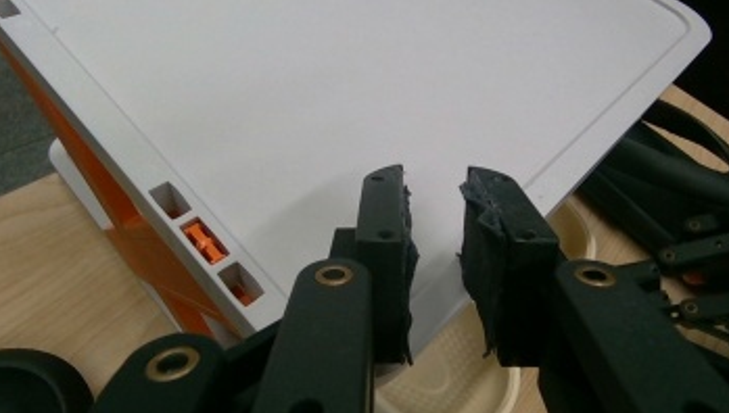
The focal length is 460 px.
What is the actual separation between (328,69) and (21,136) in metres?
1.215

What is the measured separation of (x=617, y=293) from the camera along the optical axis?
0.214 feet

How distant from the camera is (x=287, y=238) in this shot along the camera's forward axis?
102 mm

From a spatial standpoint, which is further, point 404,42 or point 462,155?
point 404,42

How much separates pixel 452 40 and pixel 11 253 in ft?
0.884

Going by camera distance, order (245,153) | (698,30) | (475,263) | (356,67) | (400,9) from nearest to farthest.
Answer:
1. (475,263)
2. (245,153)
3. (356,67)
4. (400,9)
5. (698,30)

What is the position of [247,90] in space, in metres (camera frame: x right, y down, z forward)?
(-0.034, -0.034, 0.135)

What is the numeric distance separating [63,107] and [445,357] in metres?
0.187

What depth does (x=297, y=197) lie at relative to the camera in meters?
0.113

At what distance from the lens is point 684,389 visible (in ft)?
0.161

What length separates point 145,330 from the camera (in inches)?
10.02

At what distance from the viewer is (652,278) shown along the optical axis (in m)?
0.230

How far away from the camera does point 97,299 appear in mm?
260

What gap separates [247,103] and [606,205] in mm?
307

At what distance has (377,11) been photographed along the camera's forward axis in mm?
168

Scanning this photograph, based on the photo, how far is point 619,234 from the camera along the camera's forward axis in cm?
34.3

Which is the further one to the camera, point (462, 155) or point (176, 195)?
point (462, 155)

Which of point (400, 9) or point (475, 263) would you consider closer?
point (475, 263)

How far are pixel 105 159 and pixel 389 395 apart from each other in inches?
6.19

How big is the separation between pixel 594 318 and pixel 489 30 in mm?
141

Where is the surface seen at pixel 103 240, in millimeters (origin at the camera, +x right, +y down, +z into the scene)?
(-156, 21, 279)

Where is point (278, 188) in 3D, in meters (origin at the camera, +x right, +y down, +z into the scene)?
(-0.022, -0.005, 0.117)

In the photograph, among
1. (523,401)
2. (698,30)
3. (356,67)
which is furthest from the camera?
(523,401)
